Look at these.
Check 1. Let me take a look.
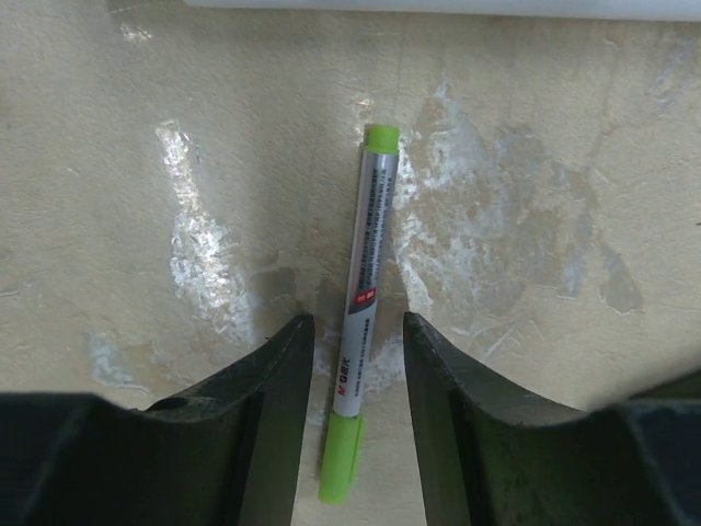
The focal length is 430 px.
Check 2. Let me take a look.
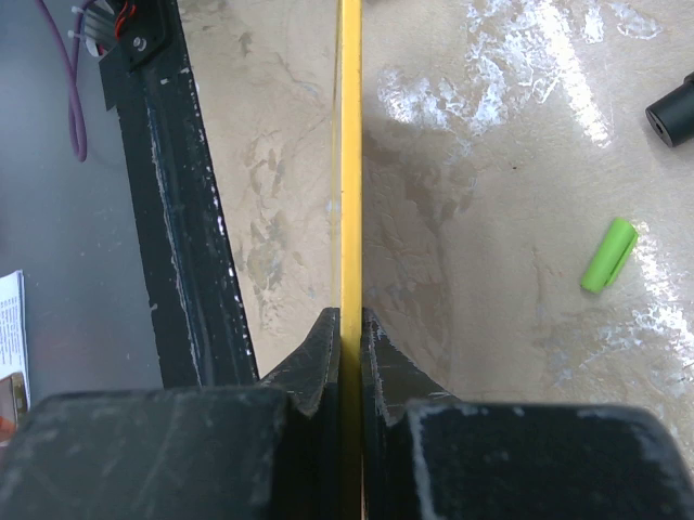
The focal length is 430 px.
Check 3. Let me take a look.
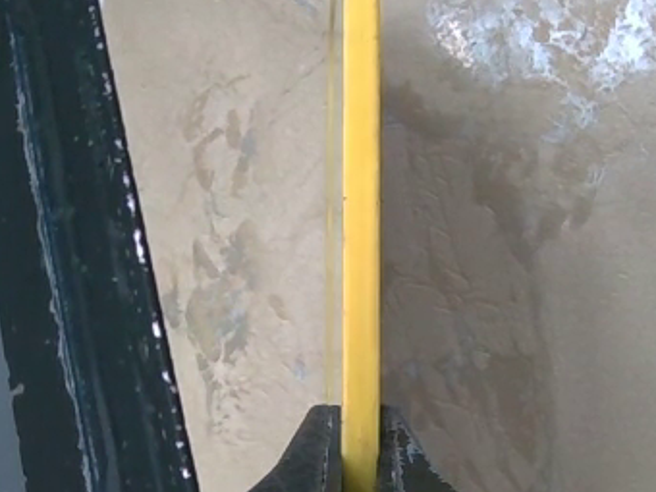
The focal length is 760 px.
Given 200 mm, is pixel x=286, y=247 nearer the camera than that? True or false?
False.
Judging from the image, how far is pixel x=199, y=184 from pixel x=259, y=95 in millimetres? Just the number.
52
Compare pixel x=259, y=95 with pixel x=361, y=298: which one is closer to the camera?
pixel x=361, y=298
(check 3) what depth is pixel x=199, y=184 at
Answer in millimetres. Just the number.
376
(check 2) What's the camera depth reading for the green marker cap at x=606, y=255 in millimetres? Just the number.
230
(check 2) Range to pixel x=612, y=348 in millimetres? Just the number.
233
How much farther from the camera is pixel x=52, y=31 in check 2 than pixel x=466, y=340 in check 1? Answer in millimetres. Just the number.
372
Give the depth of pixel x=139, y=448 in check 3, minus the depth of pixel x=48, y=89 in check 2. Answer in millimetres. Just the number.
-166
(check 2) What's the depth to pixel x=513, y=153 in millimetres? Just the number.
264
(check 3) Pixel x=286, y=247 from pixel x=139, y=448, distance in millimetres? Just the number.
126
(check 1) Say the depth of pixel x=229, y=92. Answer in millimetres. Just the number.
123
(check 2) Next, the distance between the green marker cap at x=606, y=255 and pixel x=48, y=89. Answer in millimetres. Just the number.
648
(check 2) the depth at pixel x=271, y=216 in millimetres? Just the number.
358
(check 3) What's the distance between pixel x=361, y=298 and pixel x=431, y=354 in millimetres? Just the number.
194
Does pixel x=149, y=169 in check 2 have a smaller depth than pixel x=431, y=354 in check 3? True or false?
False.
